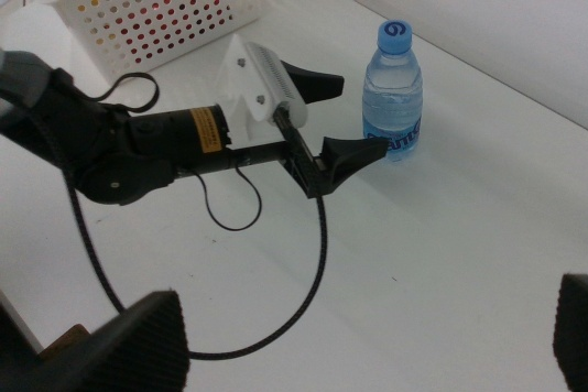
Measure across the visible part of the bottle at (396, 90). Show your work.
Actual size: about 6.0 cm
Endpoints: (363, 90), (422, 90)
Size in pixels = 422 - 363 = 59 px
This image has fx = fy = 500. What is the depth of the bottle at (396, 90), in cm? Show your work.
Distance = focal length * actual size / size in pixels = 500 * 6.0 / 59 = 50.8 cm
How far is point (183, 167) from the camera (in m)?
0.387
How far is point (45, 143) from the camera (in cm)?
32.2
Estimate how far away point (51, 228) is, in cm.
53.9
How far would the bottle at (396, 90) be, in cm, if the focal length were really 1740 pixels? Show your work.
Distance = focal length * actual size / size in pixels = 1740 * 6.0 / 59 = 176.9 cm
